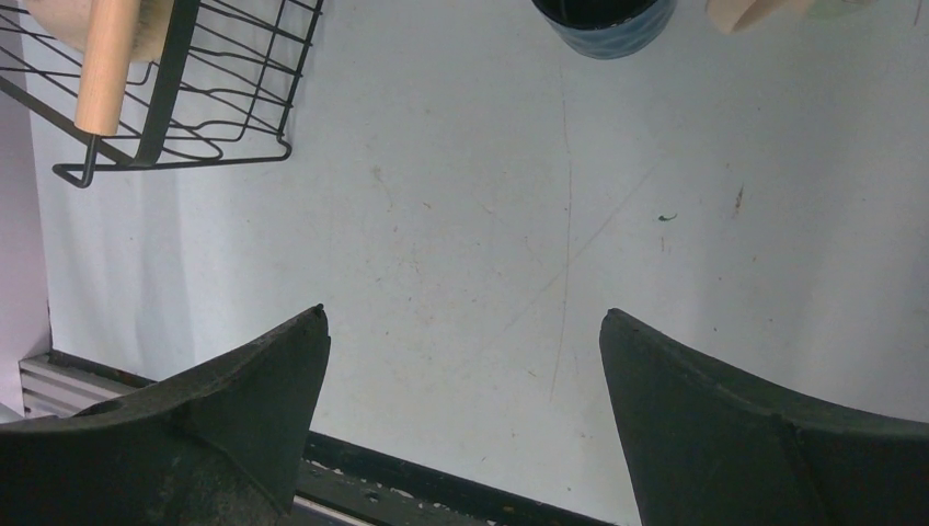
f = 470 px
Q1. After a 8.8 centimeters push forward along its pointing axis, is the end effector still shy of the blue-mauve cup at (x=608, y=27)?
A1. yes

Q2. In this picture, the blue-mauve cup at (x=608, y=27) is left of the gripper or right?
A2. From what I can see, right.

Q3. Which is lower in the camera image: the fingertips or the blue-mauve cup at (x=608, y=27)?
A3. The fingertips are lower in the camera image.

